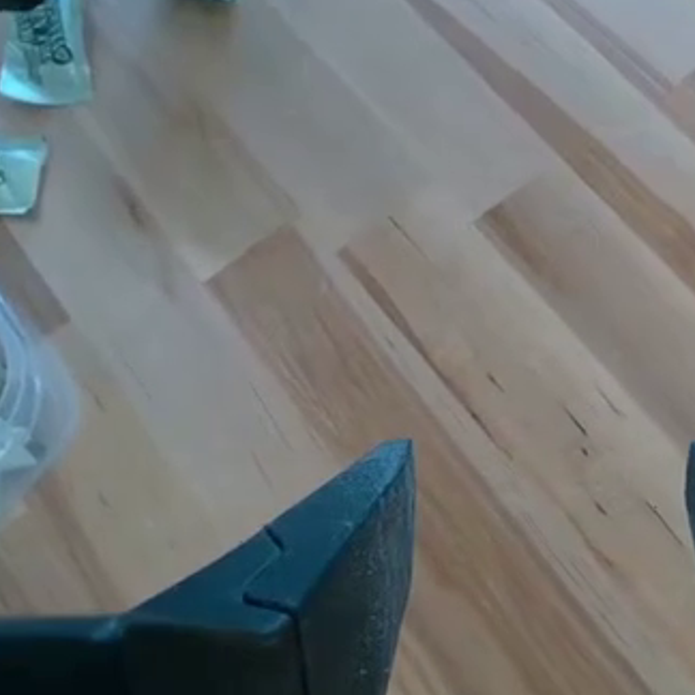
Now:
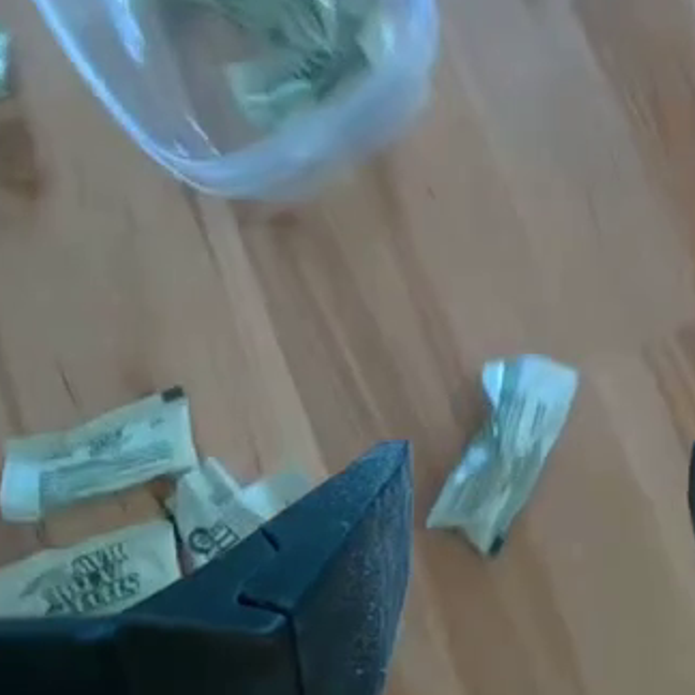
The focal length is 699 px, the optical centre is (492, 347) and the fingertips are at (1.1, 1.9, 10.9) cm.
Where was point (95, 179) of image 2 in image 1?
out of view
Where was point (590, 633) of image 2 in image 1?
out of view
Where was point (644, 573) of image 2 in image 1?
out of view
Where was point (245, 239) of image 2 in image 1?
out of view
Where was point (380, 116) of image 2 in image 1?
[36, 447]
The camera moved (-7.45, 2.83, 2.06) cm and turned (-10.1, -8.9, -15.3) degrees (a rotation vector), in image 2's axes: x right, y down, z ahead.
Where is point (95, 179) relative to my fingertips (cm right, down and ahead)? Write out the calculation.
Match in image 1: out of view, so can't triangulate
Depth: about 23.7 cm
Right of the camera: about -13.6 cm
Down from the camera: about -5.8 cm
From the fingertips = (right, down, depth) - fingertips = (-13.6, -5.8, 23.7) - (1.1, 1.9, 10.9) = (-14.7, -7.7, 12.8) cm
Would closing now pinch that exact spot? no
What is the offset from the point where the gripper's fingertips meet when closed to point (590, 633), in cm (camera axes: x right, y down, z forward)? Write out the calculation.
Match in image 1: out of view, so can't triangulate
Depth: about 20.4 cm
Right of the camera = (x - centre x) * depth / focal length = (590 - 492) * 20.4 / 699 = 2.9 cm
Down from the camera = (y - centre y) * depth / focal length = (633 - 347) * 20.4 / 699 = 8.3 cm
From the fingertips = (right, down, depth) - fingertips = (2.9, 8.3, 20.4) - (1.1, 1.9, 10.9) = (1.8, 6.4, 9.5) cm
Would closing now pinch that exact spot? no
